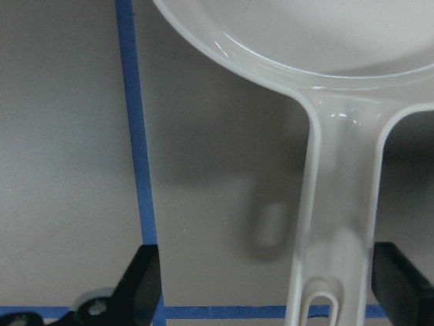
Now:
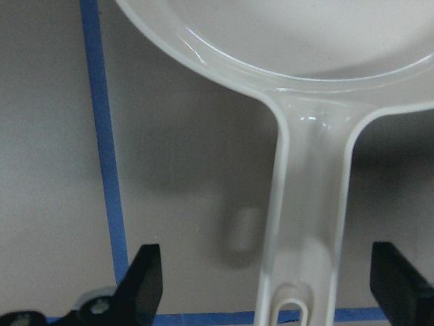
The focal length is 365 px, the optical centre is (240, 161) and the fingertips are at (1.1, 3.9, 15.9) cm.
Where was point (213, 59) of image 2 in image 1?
[243, 58]
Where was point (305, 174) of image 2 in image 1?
[336, 170]
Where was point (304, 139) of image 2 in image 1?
[335, 136]
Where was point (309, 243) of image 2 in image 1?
[340, 238]
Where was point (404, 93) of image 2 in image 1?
out of view
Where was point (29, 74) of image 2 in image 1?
[66, 73]
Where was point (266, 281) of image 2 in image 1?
[298, 275]
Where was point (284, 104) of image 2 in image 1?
[315, 101]
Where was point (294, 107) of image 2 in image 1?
[325, 104]
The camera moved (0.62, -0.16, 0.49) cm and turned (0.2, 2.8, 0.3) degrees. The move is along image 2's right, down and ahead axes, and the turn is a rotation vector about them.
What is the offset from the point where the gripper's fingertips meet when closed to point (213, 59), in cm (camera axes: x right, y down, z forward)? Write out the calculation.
Same point in image 1: (243, 58)
Lens distortion: small
Corrected for the turn = (243, 58) rotated by (-0.2, -2.8, -0.3) degrees = (225, 59)
Shift in x = 225 − 213 = 12 px
Pixels from centre = 225 − 240 = -15 px
Depth = (focal length × move right − pixels from centre × move ahead) / shift = (365 × 0.62 − (-15) × 0.49) / 12 = (226.3 − (-7.35)) / 12 = 233.65 / 12 = 19.5 cm
Right of the camera = (x − centre x) × depth / focal length = (213 − 240) × 19.5 / 365 = -1.4 cm
Down from the camera = (y − centre y) × depth / focal length = (59 − 161) × 19.5 / 365 = -5.4 cm
From the fingertips = (right, down, depth) − fingertips = (-1.4, -5.4, 19.5) − (1.1, 3.9, 15.9) = (-2.5, -9.3, 3.6) cm
Would closing now pinch that exact spot? no
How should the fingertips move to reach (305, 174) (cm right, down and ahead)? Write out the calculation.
Same point in image 1: (336, 170)
Lens distortion: small
Corrected for the turn = (336, 170) rotated by (-0.2, -2.8, -0.3) degrees = (317, 171)
Shift in x = 317 − 305 = 12 px
Pixels from centre = 317 − 240 = 77 px
Depth = (focal length × move right − pixels from centre × move ahead) / shift = (365 × 0.62 − 77 × 0.49) / 12 = (226.3 − 37.73) / 12 = 188.57 / 12 = 15.7 cm
Right of the camera = (x − centre x) × depth / focal length = (305 − 240) × 15.7 / 365 = 2.8 cm
Down from the camera = (y − centre y) × depth / focal length = (174 − 161) × 15.7 / 365 = 0.6 cm
From the fingertips = (right, down, depth) − fingertips = (2.8, 0.6, 15.7) − (1.1, 3.9, 15.9) = (1.7, -3.3, -0.2) cm
Would closing now pinch that exact spot? no
